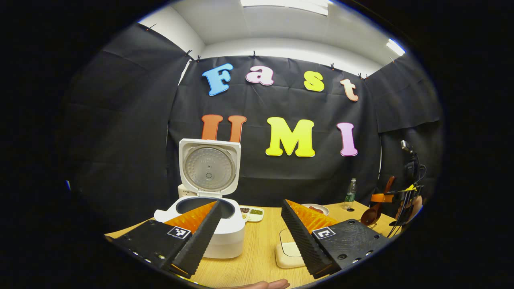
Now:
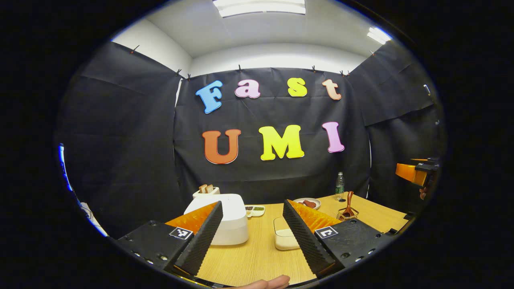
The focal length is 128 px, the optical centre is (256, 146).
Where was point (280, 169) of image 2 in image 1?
[286, 168]
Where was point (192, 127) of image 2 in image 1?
[192, 109]
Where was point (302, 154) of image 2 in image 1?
[312, 153]
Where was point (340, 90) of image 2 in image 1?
[358, 91]
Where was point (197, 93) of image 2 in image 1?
[204, 74]
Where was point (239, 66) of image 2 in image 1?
[254, 53]
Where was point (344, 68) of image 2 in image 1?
[363, 71]
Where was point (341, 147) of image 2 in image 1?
[354, 152]
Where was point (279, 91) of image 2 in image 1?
[294, 82]
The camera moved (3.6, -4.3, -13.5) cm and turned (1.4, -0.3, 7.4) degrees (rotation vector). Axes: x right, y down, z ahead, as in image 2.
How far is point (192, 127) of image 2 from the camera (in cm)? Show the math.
In image 1: (192, 109)
Lens distortion: too large to triangulate
Depth ≈ 97.4 cm
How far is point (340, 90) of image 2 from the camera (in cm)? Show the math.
In image 1: (358, 91)
Lens distortion: too large to triangulate
Depth ≈ 97.6 cm
